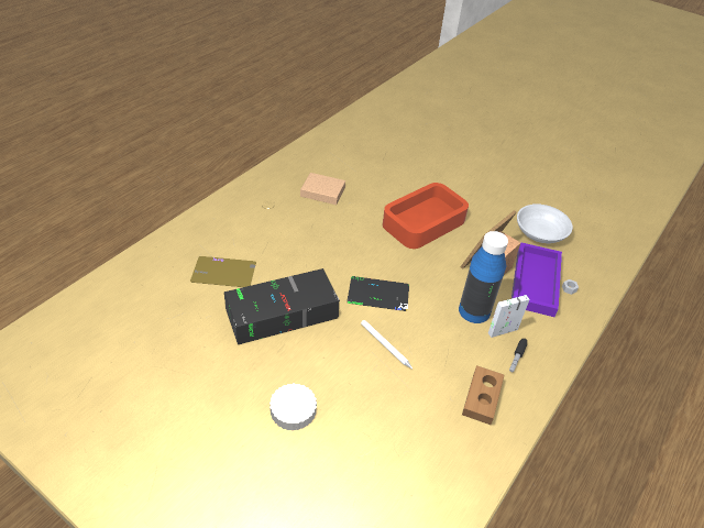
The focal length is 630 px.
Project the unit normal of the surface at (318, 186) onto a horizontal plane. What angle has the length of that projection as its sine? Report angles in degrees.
1 deg.
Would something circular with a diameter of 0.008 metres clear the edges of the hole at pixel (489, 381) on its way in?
Yes.
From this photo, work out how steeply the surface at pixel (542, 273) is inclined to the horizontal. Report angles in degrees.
0 deg.
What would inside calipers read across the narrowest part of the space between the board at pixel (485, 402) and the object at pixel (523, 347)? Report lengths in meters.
0.018 metres.
